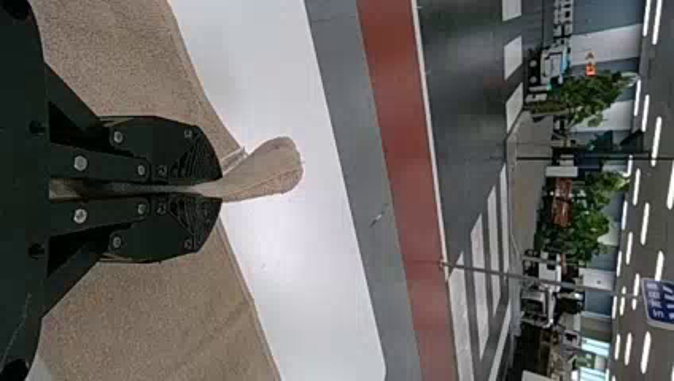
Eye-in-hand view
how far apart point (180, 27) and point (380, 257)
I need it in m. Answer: 2.32
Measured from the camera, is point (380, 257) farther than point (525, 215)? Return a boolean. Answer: false
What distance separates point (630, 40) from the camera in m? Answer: 11.54
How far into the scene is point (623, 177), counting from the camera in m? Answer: 11.55
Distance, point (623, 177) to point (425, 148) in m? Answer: 12.25
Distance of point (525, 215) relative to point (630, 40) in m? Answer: 8.44
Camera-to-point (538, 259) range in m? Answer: 6.76
